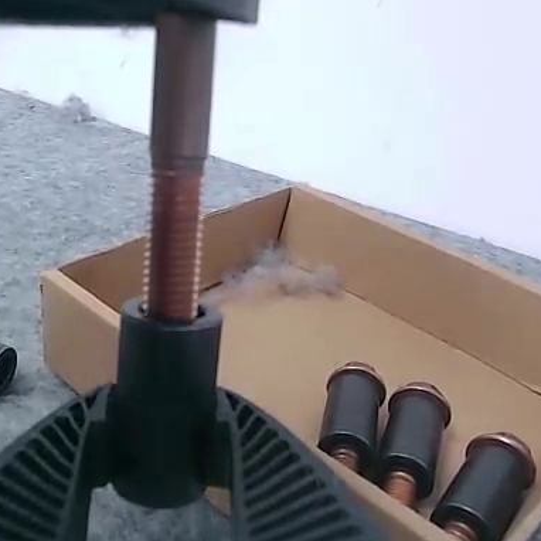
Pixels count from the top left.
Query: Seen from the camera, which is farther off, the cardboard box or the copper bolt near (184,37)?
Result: The cardboard box.
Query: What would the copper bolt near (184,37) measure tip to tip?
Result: 1.9 inches.
